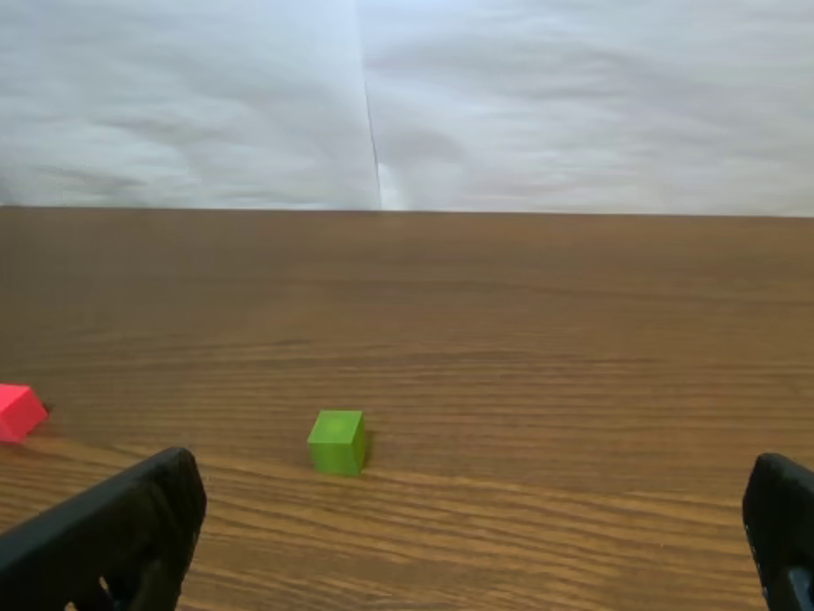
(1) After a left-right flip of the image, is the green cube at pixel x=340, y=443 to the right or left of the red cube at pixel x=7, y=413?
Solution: left
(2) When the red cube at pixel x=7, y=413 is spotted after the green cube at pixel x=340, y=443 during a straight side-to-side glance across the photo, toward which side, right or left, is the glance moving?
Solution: left
